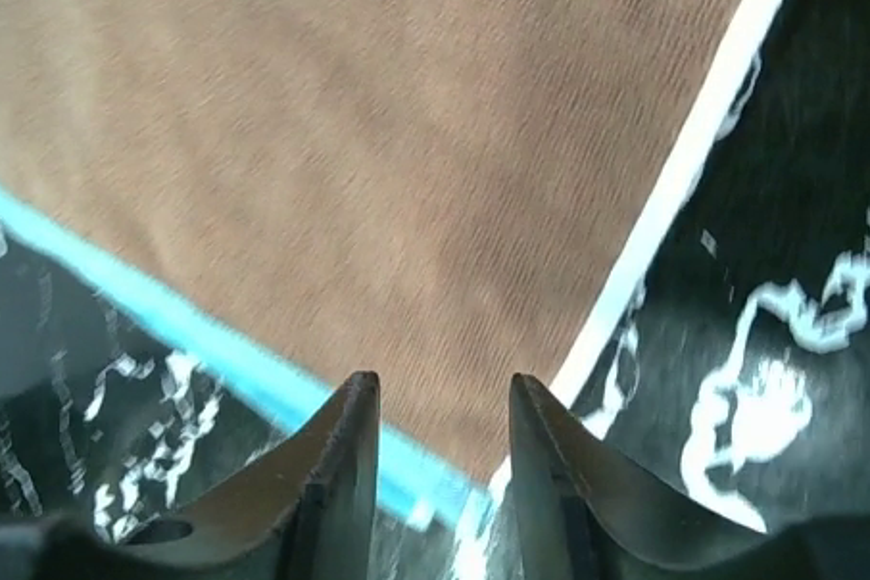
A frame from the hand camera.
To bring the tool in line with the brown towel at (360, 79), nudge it left.
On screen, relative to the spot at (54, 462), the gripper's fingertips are higher.
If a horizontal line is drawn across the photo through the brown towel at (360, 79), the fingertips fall below it.
